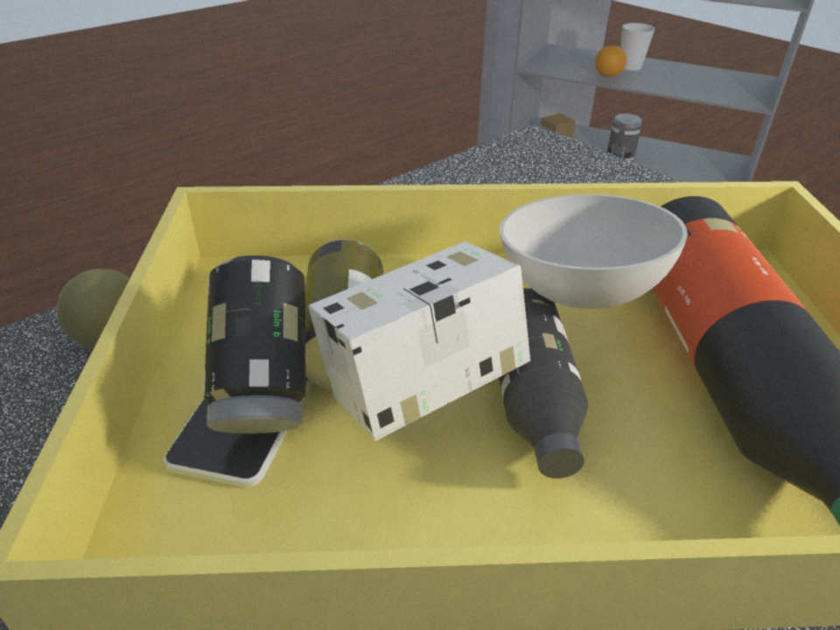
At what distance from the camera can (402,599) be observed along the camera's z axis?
34.5cm

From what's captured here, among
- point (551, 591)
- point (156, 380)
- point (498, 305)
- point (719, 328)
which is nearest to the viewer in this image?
point (551, 591)

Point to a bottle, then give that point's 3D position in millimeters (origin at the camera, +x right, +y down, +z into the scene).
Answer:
(547, 392), at (85, 52, 448)

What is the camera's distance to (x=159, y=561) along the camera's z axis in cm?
32.7

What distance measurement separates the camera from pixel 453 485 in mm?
453

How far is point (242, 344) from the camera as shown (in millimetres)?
428

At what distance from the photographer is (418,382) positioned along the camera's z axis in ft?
1.387

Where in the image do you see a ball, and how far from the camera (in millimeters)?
(89, 304), 518 millimeters

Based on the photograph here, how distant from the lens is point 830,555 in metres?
0.336

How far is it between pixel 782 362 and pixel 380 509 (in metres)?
0.277

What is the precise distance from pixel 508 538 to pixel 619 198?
29.8 cm

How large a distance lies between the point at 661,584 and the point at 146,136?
3152 millimetres

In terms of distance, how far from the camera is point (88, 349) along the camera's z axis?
56.2cm

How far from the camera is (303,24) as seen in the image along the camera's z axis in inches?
176.76

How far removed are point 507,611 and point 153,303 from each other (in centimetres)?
35.7

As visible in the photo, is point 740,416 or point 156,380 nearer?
point 740,416

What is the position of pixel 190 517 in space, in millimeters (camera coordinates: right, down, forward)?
(-148, 130, 431)

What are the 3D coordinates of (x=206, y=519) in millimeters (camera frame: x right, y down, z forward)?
(-137, 131, 430)

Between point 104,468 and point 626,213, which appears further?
point 626,213
